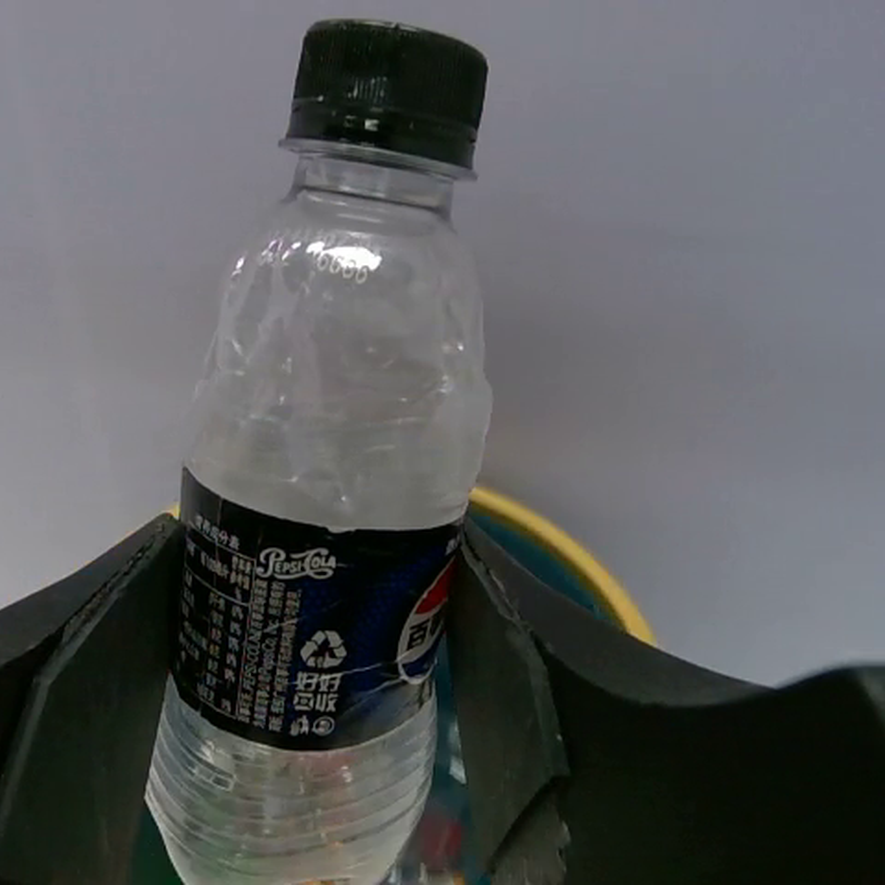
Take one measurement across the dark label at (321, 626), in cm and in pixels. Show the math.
Actual span ≈ 4.6 cm
Edges: (180, 599), (436, 648)
Span in pixels = √((436 − 180)² + (648 − 599)²) = 261 px
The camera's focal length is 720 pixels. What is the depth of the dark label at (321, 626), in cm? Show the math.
Depth = focal length × actual span ÷ span in pixels = 720 × 4.6 ÷ 261 = 12.7 cm
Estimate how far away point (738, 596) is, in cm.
37.7
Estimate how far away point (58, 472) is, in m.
0.456
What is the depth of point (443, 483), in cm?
11.6
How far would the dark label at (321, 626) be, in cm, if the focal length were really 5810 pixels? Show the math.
Depth = focal length × actual span ÷ span in pixels = 5810 × 4.6 ÷ 261 = 102.4 cm
